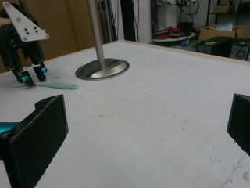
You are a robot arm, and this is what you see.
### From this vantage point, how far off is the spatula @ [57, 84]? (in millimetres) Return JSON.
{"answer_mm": 397}

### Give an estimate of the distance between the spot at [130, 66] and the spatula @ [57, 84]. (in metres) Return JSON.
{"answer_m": 0.193}

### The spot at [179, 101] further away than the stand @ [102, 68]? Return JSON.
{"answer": false}

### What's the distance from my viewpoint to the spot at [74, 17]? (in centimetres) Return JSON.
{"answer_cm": 149.6}

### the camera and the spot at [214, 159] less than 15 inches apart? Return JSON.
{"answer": true}

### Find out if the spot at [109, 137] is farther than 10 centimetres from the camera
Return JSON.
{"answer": true}

